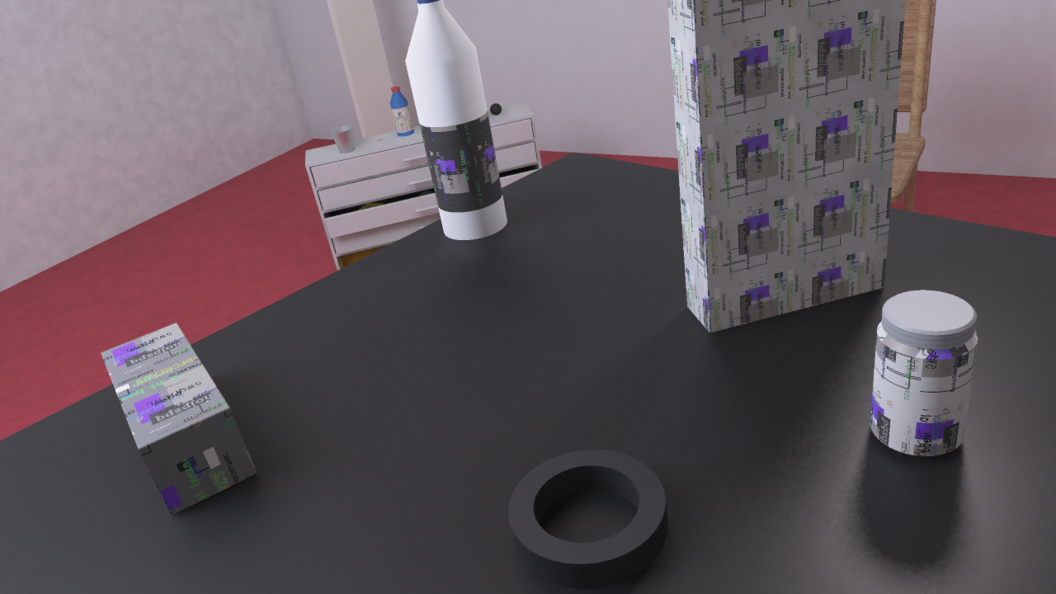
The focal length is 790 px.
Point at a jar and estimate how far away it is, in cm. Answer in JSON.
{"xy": [923, 372], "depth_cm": 54.6}
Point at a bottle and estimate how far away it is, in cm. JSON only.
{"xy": [454, 124], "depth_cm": 97.4}
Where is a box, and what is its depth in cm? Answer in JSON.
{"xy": [177, 417], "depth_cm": 65.4}
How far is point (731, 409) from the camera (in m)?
0.668
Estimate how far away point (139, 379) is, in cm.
71.9
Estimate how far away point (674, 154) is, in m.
3.474
